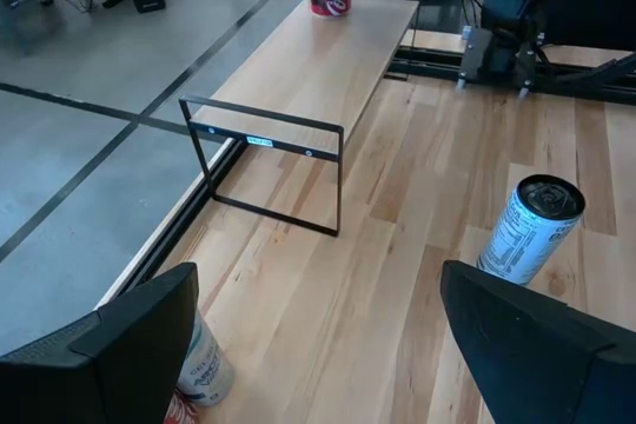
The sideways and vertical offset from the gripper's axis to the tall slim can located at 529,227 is 20.7 cm to the right and 7.1 cm down.
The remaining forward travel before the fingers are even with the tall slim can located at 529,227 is 22.0 cm.
